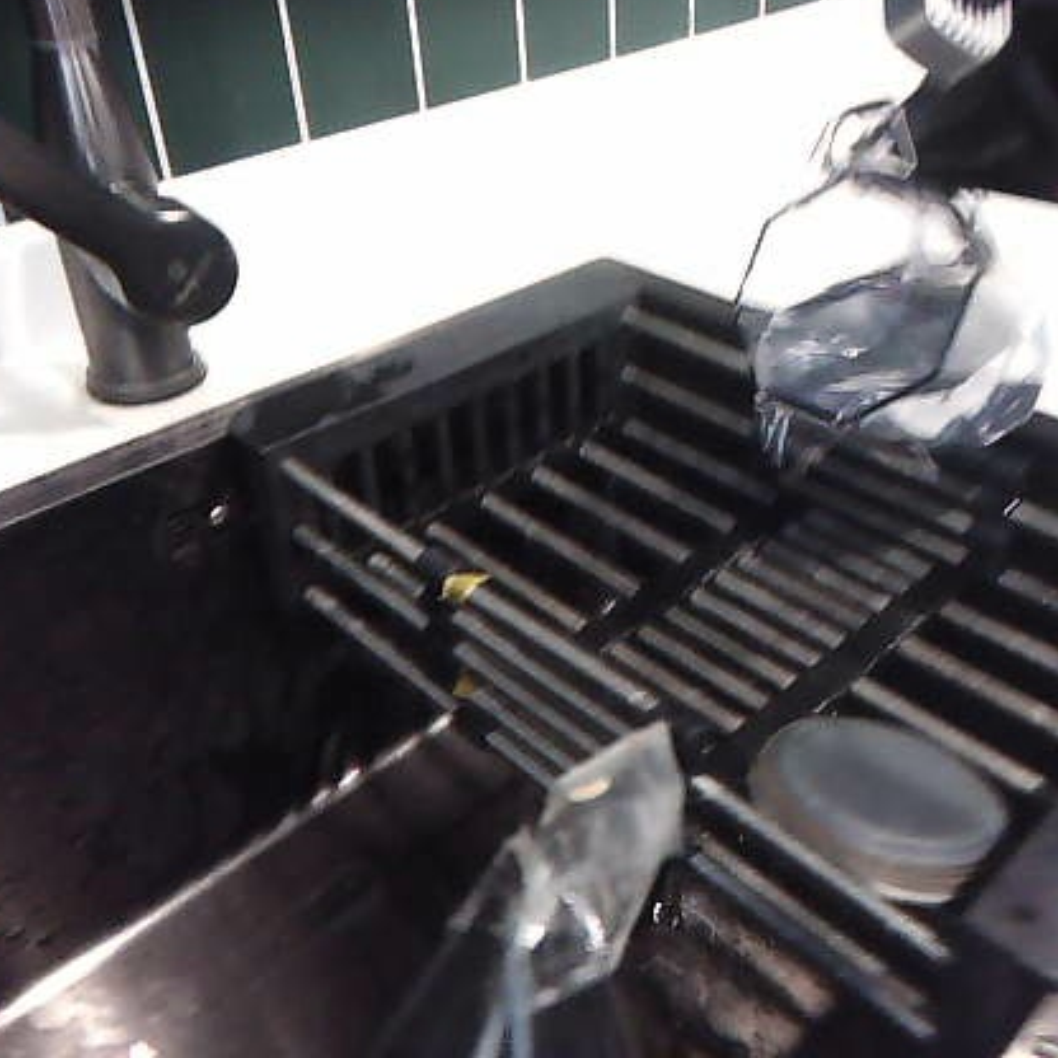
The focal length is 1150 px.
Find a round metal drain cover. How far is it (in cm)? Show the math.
Position in the image: (876, 799)
Edges: (781, 730), (974, 866)
Size in the image = √((974 − 781)² + (866 − 730)²) = 236 px
Actual size ≈ 7.3 cm
Depth = focal length × actual size ÷ size in the image = 1150 × 7.3 ÷ 236 = 35.6 cm
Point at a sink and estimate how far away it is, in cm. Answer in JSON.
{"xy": [667, 578], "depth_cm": 48.8}
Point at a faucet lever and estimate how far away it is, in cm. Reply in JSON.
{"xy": [69, 207], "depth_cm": 38.2}
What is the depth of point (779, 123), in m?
0.825
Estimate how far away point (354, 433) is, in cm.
47.1
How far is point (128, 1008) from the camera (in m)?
0.077
